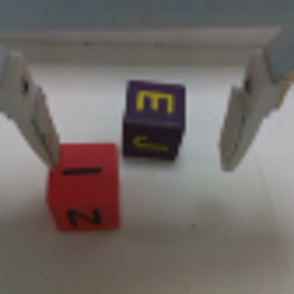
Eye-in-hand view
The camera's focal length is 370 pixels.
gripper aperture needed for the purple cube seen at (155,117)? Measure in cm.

around 3.3 centimetres

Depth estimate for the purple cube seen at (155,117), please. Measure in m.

around 0.203 metres

